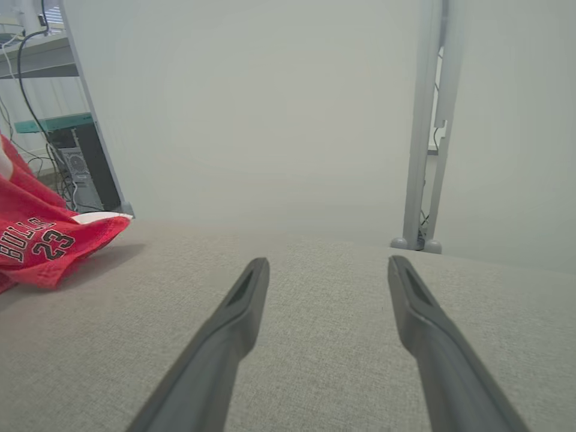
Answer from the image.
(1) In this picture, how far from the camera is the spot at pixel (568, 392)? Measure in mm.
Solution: 160
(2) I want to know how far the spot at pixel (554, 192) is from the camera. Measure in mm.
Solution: 489
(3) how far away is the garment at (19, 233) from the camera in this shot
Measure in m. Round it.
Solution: 0.34
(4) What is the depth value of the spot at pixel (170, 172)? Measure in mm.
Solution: 948
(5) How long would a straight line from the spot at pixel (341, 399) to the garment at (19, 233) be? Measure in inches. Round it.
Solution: 15
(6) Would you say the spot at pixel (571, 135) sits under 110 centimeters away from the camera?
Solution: yes
